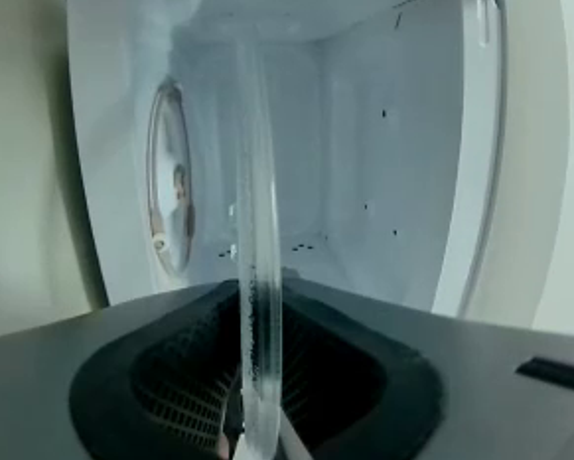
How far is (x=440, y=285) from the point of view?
20.7 cm

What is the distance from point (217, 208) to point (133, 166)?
0.307 m

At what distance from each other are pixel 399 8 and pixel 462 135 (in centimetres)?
10.7

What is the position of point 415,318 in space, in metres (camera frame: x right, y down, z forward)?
(0.037, 0.027, 0.089)

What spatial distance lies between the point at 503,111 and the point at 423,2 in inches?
3.42

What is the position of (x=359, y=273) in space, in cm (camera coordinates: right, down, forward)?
(8.8, 5.4, 37.5)

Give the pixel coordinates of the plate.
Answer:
(257, 222)

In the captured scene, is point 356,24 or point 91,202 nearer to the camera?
point 91,202

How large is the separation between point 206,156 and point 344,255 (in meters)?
0.232

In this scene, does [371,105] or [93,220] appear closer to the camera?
[93,220]

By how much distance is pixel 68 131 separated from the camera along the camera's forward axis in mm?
135

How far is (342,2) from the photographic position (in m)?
0.186

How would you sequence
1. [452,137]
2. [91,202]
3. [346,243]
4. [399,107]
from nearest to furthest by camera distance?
[91,202], [452,137], [399,107], [346,243]

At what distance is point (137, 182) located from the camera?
138 mm

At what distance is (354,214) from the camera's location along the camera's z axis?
1.243 feet

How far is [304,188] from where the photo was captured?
0.442m

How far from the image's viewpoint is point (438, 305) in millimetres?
215

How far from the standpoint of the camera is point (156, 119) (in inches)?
7.78
